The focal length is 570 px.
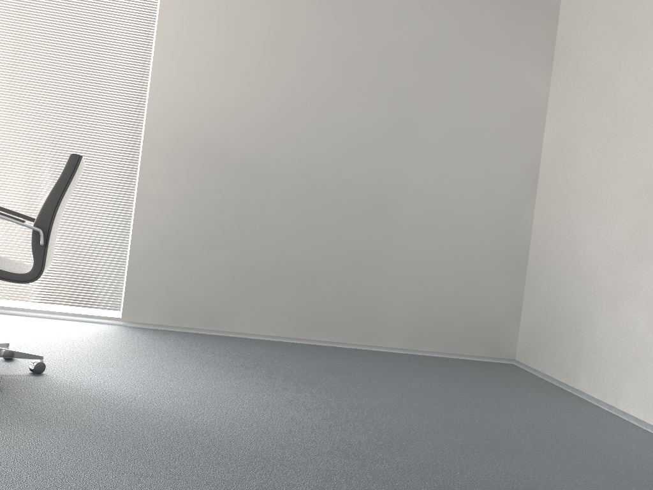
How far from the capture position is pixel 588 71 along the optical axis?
4.07m

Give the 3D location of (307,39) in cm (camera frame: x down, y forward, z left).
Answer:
(-156, 429, 15)

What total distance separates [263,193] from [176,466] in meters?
2.65

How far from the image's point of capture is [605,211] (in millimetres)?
3674

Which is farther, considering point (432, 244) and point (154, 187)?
point (432, 244)

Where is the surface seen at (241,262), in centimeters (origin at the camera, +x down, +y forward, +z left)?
(13, 426, 64)

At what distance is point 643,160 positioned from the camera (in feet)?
11.1

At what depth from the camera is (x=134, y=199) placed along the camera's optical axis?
4.21 metres

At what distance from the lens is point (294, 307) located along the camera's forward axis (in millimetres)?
4330

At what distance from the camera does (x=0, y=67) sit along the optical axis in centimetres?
406

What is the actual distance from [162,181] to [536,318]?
9.88 feet

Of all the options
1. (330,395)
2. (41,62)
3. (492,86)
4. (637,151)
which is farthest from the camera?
(492,86)

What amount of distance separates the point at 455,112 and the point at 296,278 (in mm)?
1812

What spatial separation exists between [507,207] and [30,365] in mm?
3528

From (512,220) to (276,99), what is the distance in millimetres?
2101

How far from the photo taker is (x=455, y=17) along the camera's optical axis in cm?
445

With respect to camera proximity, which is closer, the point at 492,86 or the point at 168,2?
the point at 168,2

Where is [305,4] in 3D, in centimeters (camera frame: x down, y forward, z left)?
(-182, 428, 16)

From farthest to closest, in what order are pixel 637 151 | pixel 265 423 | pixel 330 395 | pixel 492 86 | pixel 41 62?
pixel 492 86 > pixel 41 62 > pixel 637 151 > pixel 330 395 > pixel 265 423

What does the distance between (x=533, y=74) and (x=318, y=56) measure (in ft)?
5.73

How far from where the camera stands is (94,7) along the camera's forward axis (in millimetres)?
4135

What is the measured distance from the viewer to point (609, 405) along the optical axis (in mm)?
3390

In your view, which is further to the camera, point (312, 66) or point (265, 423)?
point (312, 66)
